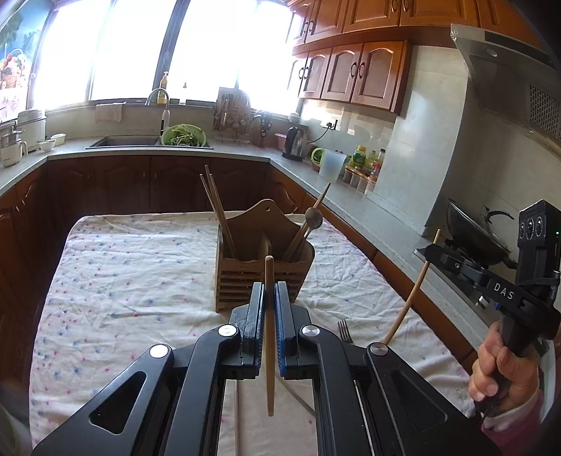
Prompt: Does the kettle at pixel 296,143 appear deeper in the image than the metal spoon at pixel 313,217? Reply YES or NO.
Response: YES

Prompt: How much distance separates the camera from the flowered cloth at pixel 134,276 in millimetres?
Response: 351 millimeters

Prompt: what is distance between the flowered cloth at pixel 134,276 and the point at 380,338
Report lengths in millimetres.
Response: 497 millimeters

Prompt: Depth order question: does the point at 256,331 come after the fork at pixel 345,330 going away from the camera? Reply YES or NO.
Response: NO

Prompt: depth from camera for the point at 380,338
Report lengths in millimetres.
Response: 371 millimeters

